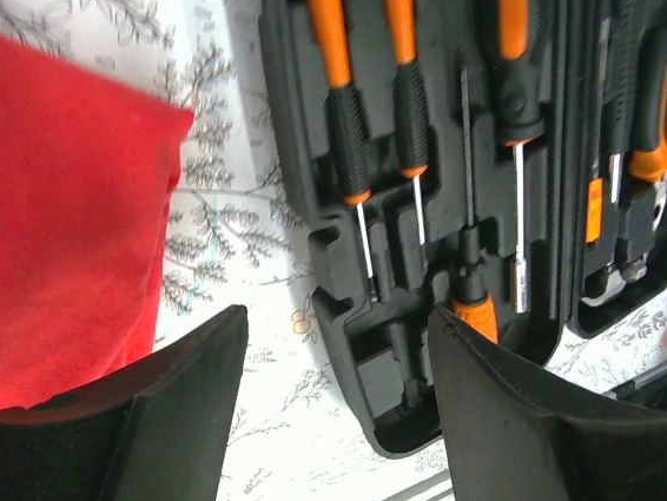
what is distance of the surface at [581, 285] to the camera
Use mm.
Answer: 268 millimeters.
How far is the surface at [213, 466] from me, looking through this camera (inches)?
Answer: 4.4 inches.
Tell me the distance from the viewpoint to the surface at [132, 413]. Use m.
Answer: 0.071 meters.
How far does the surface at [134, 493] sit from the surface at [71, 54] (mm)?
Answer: 137 millimeters.
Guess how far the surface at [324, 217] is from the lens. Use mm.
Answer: 175 millimeters.
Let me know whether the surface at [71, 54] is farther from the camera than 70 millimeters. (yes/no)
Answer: Yes.
